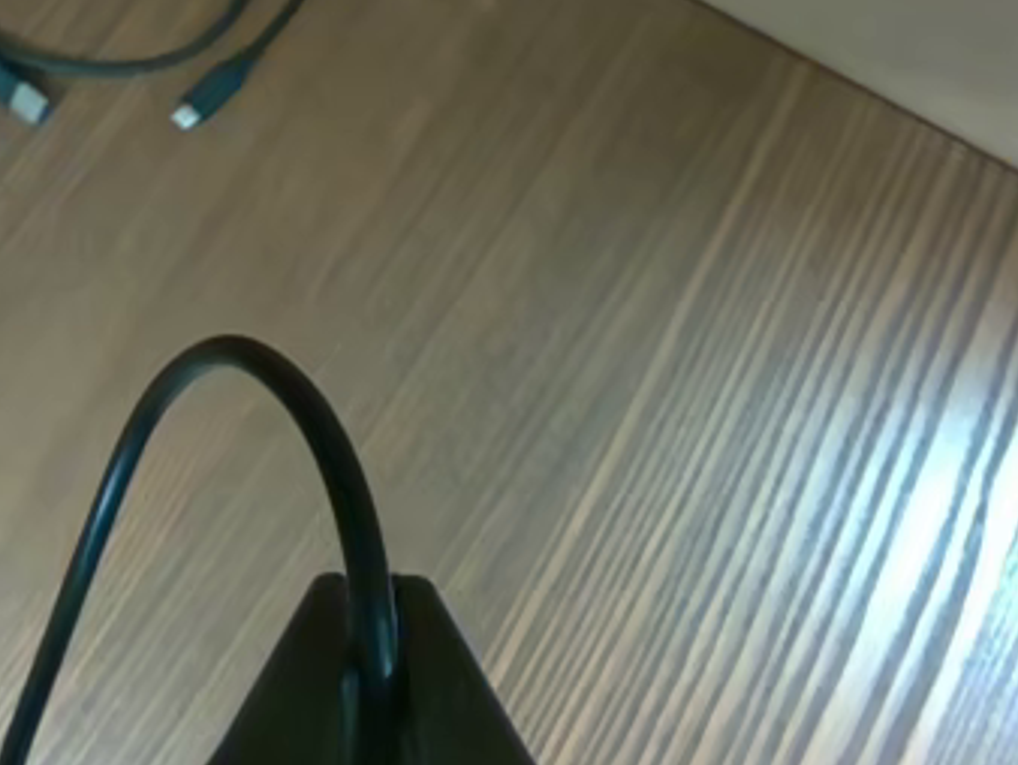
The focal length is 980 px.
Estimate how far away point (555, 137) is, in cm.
38.6
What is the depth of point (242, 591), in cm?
34.5
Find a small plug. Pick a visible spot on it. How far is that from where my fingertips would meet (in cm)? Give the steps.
Where the fingertips would meet: at (373, 622), depth ≈ 9.5 cm
Small plug: at (221, 82), depth ≈ 38.3 cm
Ahead = object depth - fingertip depth = 38.3 - 9.5 = 28.8 cm
Right of the fingertips ≈ -6.0 cm
Down from the fingertips ≈ -10.6 cm
Total distance = √(ahead² + right² + down²) = √(28.8² + (-6.0)² + (-10.6)²) = 31.3 cm
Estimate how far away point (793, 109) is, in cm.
39.0
